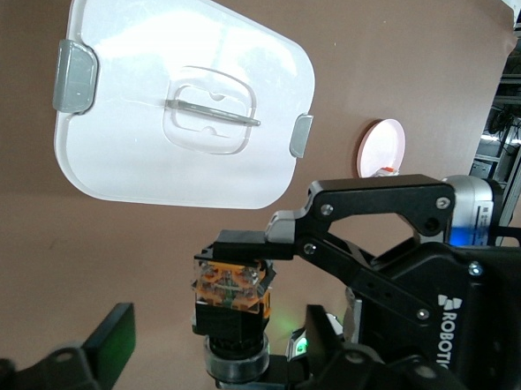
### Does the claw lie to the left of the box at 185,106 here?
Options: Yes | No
No

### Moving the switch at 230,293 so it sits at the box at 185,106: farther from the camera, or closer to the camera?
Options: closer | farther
farther

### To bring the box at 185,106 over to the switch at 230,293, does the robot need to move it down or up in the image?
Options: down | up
down

